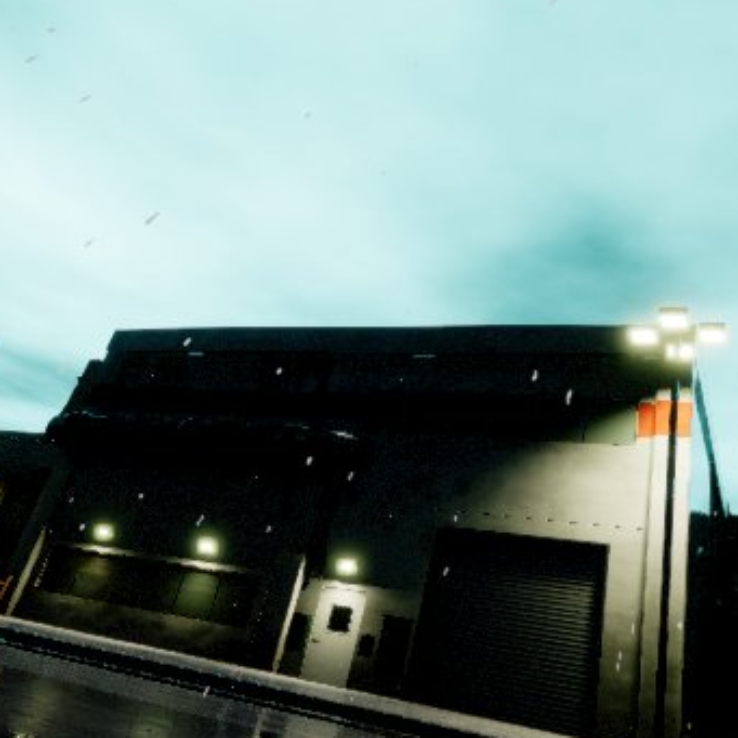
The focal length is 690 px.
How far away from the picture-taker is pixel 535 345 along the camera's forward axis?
21.1 meters

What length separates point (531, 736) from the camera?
43.9 ft

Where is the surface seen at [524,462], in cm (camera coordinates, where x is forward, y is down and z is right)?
(1993, 281, 470)

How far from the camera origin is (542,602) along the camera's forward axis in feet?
60.2

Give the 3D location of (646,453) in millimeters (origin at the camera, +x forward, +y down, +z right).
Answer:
(18291, 2446, 7757)

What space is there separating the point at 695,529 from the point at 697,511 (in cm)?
94

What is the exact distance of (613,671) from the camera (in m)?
16.6

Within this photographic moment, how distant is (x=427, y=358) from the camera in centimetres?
2318

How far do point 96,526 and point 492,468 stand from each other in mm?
14606

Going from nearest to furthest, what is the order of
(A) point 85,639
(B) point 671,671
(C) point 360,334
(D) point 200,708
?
(D) point 200,708
(B) point 671,671
(A) point 85,639
(C) point 360,334

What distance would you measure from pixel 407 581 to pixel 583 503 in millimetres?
5445

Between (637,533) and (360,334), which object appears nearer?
(637,533)

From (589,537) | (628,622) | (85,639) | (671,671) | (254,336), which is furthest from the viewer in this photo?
(254,336)

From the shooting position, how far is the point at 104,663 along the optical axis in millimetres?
15758

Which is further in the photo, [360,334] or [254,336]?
[254,336]

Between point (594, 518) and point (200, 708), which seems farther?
point (594, 518)

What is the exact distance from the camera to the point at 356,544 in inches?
846

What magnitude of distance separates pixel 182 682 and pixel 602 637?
31.6 ft

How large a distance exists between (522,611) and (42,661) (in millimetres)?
10862

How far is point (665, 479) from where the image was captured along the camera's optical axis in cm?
1755

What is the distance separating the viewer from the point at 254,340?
2694 cm

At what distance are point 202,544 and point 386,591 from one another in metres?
6.81

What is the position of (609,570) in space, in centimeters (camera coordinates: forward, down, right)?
(1756, 531, 636)
